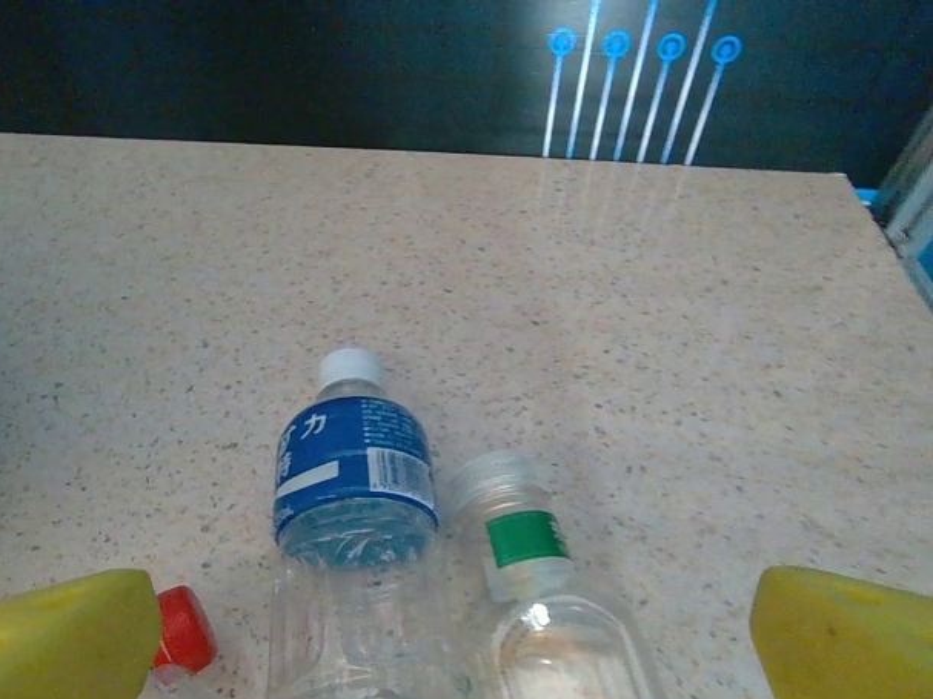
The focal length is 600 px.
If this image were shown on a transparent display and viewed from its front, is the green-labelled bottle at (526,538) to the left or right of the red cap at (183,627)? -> right
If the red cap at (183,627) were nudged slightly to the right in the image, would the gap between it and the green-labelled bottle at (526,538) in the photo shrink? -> yes
